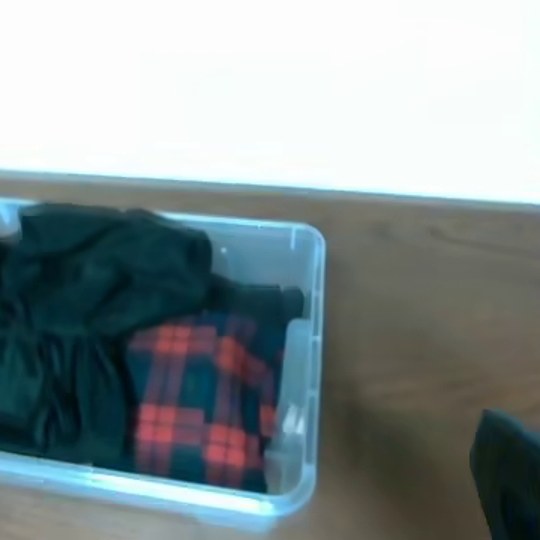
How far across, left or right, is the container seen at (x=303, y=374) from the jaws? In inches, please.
The lateral move that lines the hand up with the container seen at (x=303, y=374) is 2.3 inches to the right.

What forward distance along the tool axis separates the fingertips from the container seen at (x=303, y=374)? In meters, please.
The axial distance from the jaws to the container seen at (x=303, y=374) is 0.262 meters.

